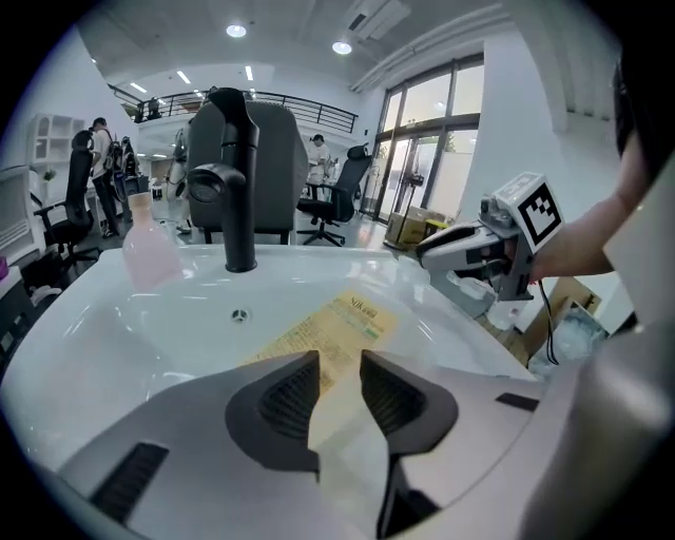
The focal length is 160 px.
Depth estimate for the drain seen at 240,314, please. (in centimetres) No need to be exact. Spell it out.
Fifteen centimetres.
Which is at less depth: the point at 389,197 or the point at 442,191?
The point at 442,191.
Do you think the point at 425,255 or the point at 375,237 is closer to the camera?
The point at 425,255.
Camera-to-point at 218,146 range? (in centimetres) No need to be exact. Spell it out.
Thirty-three centimetres.
